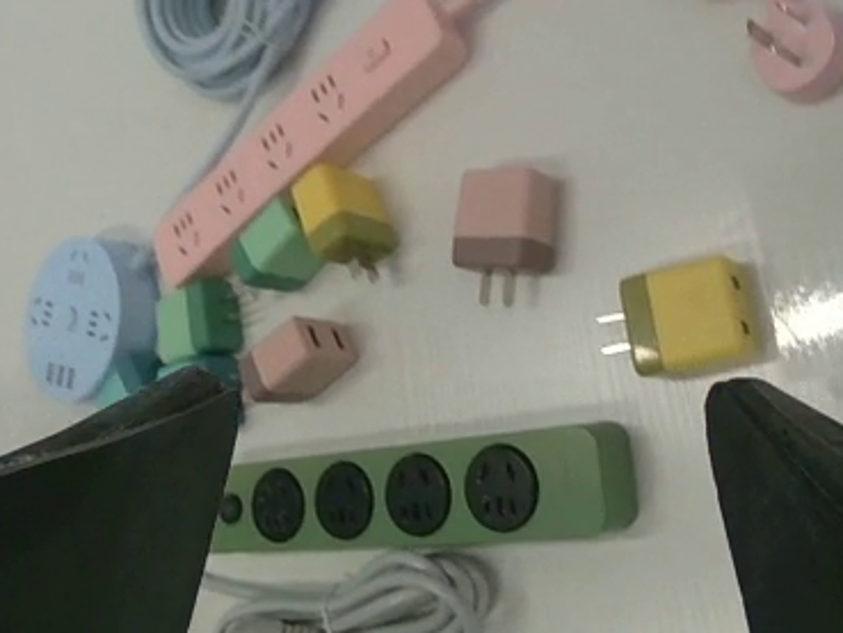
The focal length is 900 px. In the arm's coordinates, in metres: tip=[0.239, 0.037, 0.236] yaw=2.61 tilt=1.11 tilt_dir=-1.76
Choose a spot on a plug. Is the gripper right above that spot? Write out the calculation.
Plug: at (805, 49)
Spot straight below the gripper: (822, 383)
Offset right in the image ~ 0.004 m
Offset up in the image ~ 0.126 m
Image right, in the arm's axes = (cos(yaw), sin(yaw)) = (cos(2.61), sin(2.61)) = (-0.862, 0.507)
Image up, in the arm's axes = (-sin(yaw), cos(yaw)) = (-0.507, -0.862)
Move = offset right * image right + offset up * image up = 0.004 * (-0.862, 0.507) + 0.126 * (-0.507, -0.862) = (-0.067, -0.107) m
Goal = tip + move = (0.239, 0.037) + (-0.067, -0.107) = (0.172, -0.070) m
Distance to move = sqrt((-0.067)**2 + (-0.107)**2) = 0.126 m
Lined up (within 0.02 m)? 0.126 >= 0.02, so no
